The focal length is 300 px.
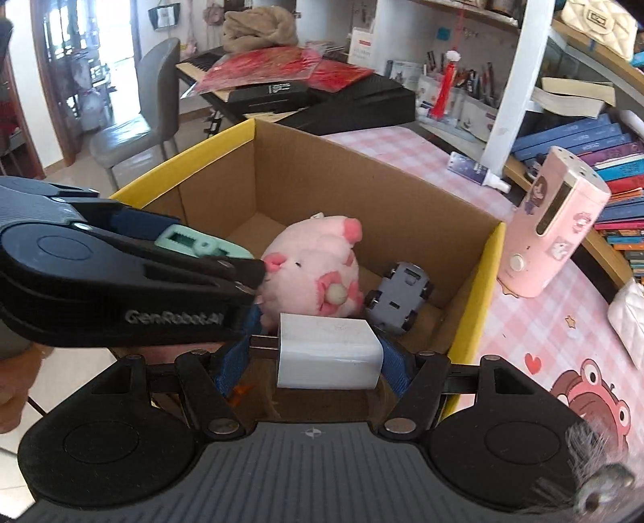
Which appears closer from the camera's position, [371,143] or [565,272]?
[565,272]

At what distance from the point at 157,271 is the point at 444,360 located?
0.09 m

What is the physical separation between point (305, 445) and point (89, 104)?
3462 millimetres

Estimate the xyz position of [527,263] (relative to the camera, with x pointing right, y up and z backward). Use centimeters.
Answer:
(23.2, 0.5, -26.2)

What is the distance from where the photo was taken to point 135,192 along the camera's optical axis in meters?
0.18

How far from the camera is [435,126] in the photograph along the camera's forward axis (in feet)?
1.88

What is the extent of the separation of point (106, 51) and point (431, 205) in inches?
126.47

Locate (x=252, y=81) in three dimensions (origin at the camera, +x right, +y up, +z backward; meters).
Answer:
(-0.134, 0.431, -0.590)

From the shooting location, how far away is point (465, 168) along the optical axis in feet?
1.42

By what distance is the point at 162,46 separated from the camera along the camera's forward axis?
3.247 ft

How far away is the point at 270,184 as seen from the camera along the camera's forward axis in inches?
11.78

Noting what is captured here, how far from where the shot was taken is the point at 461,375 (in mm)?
82

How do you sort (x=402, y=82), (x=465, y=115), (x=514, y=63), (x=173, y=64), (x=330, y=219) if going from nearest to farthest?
1. (x=330, y=219)
2. (x=514, y=63)
3. (x=465, y=115)
4. (x=402, y=82)
5. (x=173, y=64)

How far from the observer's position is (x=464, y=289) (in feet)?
0.67

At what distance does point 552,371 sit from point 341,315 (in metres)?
0.25

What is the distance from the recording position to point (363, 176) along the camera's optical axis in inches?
9.15

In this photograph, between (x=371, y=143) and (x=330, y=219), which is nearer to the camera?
(x=330, y=219)

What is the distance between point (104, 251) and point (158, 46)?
1.56 m

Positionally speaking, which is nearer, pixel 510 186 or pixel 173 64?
pixel 510 186

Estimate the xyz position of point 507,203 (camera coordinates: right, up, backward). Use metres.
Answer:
(0.323, 0.105, -0.411)

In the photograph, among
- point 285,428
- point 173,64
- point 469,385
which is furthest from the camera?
point 173,64

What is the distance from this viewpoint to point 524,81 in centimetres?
30.8

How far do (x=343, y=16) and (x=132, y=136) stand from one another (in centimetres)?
106.0
